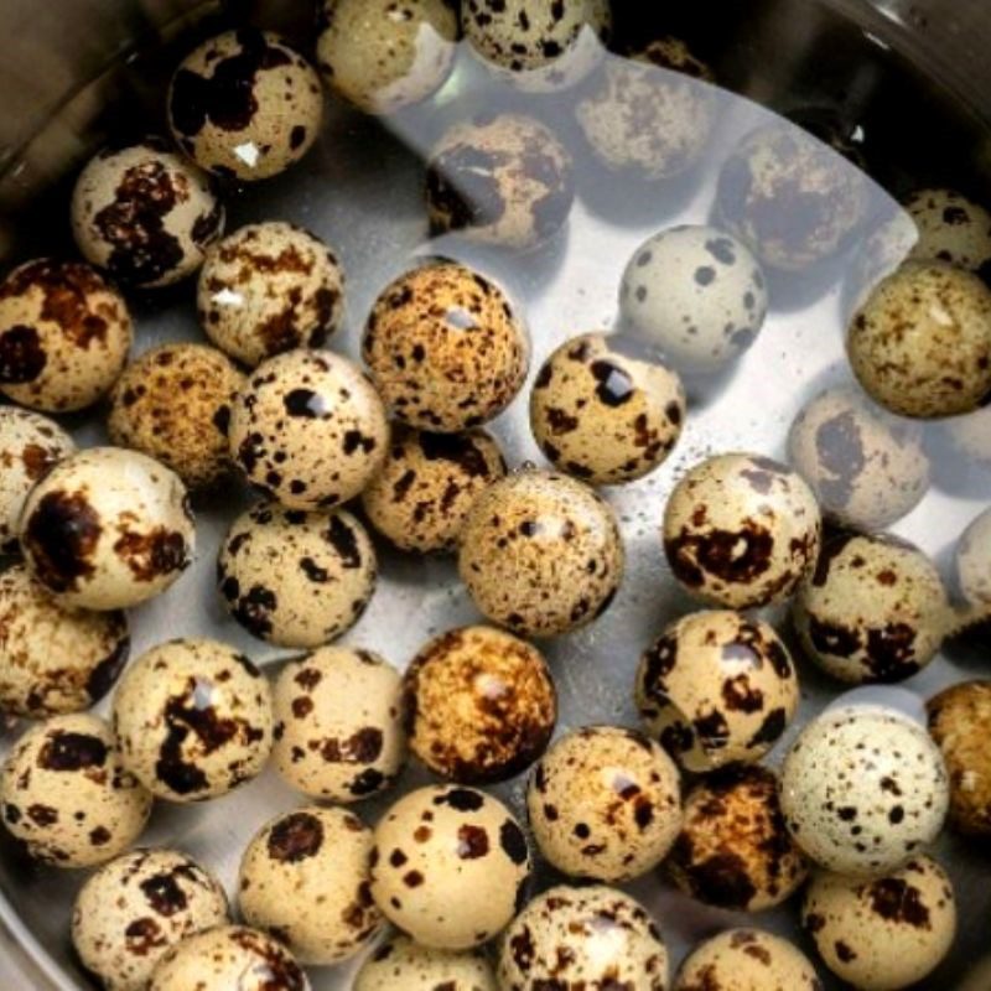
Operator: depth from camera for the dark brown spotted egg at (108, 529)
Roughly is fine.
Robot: The dark brown spotted egg at (108, 529) appears at a camera distance of 15 in.
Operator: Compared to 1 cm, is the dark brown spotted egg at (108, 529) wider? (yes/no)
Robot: Yes
